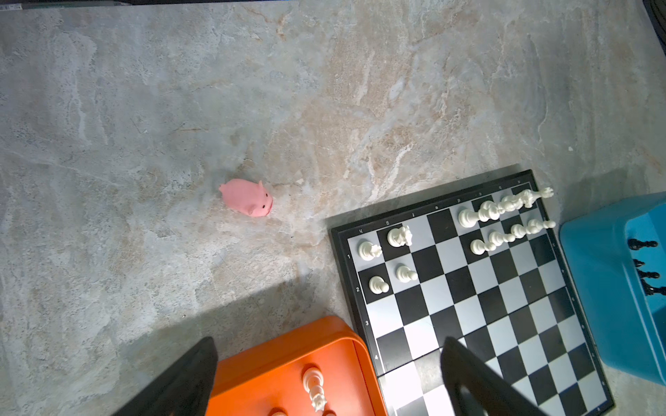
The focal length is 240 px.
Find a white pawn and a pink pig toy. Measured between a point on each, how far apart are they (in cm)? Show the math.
White pawn: pixel (406, 275), depth ≈ 24.1 cm
Pink pig toy: pixel (246, 197), depth ≈ 21.9 cm
Difference in the image plane ≈ 17.2 cm
Depth difference = 24.1 − 21.9 = 2.2 cm
Straight-line distance = √(difference in the image plane² + depth difference²) = √(17.2² + 2.2²) = 17.3 cm
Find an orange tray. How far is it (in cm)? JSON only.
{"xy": [257, 366], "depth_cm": 18.2}
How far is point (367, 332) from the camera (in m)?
0.232
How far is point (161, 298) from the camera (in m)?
0.215
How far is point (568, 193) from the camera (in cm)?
33.4
